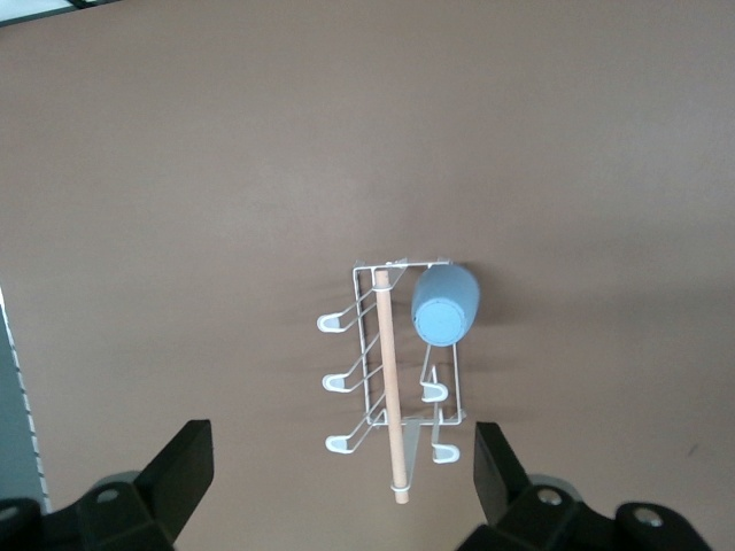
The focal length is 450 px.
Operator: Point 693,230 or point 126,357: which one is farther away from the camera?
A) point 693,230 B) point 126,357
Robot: B
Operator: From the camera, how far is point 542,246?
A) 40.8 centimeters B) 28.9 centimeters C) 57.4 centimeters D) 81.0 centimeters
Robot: C
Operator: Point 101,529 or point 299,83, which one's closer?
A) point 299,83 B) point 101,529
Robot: B
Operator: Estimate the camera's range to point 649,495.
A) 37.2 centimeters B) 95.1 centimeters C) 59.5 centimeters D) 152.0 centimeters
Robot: C
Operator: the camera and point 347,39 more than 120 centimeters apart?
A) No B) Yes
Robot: A
